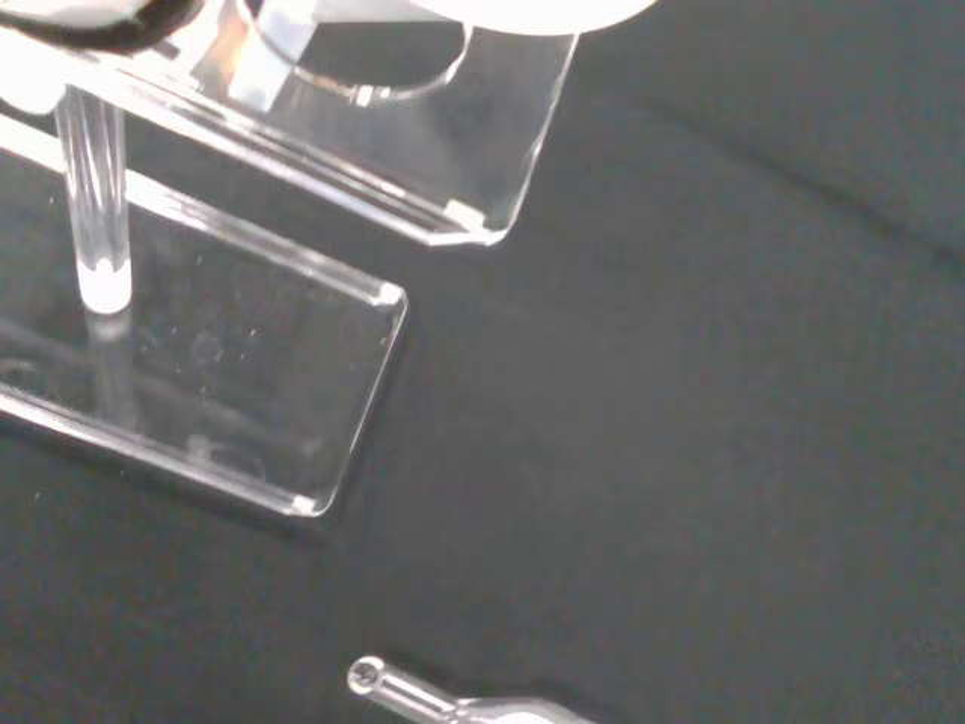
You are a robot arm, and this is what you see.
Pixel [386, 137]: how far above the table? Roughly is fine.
19 centimetres.
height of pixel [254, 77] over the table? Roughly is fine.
19 centimetres.
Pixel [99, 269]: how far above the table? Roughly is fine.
4 centimetres.
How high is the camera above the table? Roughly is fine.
33 centimetres.
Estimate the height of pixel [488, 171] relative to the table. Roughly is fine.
19 centimetres.
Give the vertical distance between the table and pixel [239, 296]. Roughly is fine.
0 centimetres.
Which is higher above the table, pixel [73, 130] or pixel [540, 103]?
Pixel [540, 103].
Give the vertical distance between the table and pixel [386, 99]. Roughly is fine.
19 centimetres.
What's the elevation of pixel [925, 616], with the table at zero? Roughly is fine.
0 centimetres.
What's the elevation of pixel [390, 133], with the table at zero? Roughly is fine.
19 centimetres.
